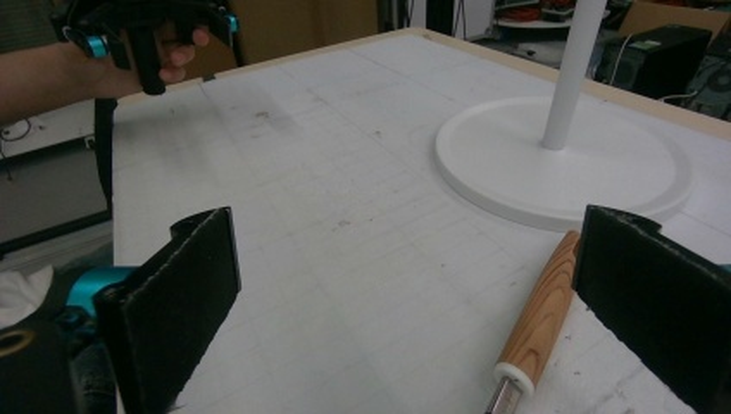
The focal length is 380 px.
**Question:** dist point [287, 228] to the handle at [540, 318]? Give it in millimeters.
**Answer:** 182 millimeters.

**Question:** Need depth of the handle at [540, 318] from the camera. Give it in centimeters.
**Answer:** 18.6 centimeters.

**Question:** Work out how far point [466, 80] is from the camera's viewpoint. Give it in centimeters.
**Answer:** 49.4 centimeters.

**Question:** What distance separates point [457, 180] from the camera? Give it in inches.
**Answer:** 11.9 inches.

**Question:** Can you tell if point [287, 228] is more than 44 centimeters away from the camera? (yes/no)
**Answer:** No.

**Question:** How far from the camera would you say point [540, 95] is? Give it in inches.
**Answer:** 17.1 inches.

